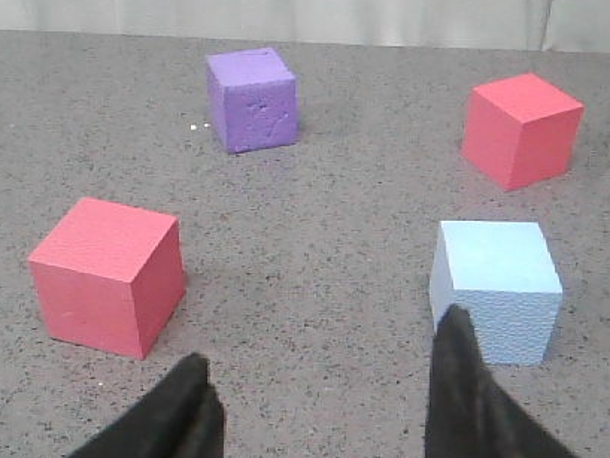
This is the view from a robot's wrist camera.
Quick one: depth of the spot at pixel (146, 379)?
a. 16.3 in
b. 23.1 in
a.
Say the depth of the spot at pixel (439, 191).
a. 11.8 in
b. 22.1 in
b.
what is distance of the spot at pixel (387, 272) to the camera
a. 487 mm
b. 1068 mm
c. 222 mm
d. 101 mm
a.
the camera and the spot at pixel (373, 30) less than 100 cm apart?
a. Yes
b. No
a.
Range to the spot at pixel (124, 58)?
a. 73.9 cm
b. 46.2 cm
a.
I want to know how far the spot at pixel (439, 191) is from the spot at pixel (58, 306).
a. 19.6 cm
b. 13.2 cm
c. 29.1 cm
c.
